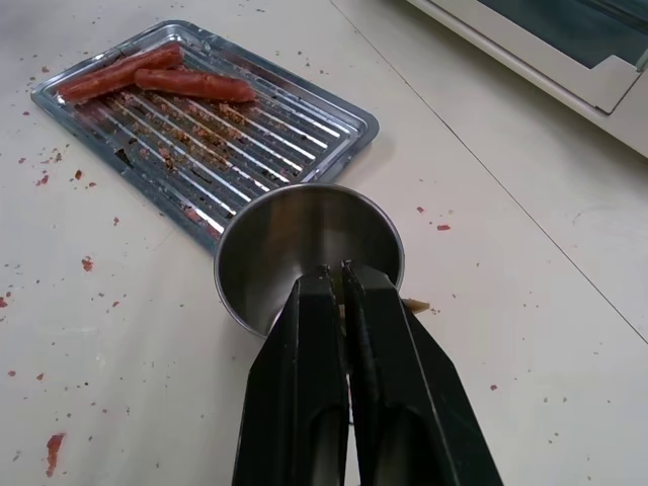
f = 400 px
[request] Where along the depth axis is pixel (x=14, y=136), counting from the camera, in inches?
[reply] 11.5 in.
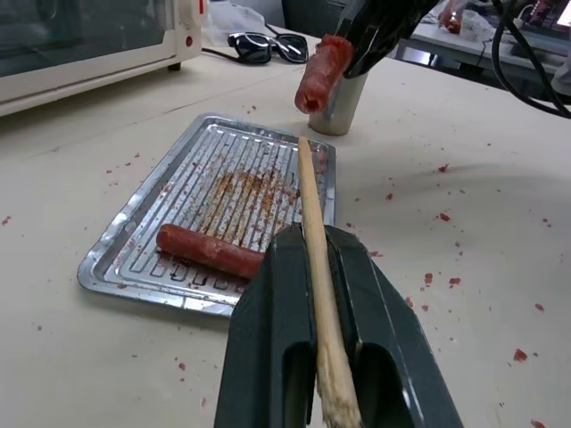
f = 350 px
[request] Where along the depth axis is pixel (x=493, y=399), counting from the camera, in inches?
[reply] 7.2 in.
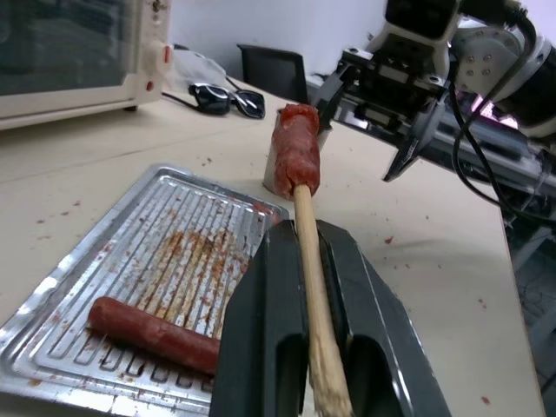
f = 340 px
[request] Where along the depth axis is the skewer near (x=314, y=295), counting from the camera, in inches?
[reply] 2.7 in.
